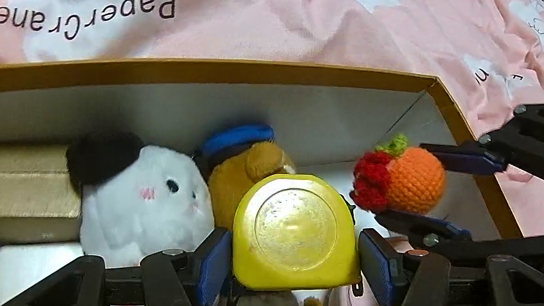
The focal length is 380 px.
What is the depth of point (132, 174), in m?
0.171
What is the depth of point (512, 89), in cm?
49.4
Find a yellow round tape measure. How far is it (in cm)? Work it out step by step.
Location: (293, 234)
Edges: (233, 234), (353, 229)
Size in the image = √((353 - 233)² + (234 - 229)²) = 120 px
True size ≈ 4.7 cm
Distance = focal length × true size / size in the image = 380 × 4.7 / 120 = 14.9 cm
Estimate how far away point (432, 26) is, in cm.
46.1
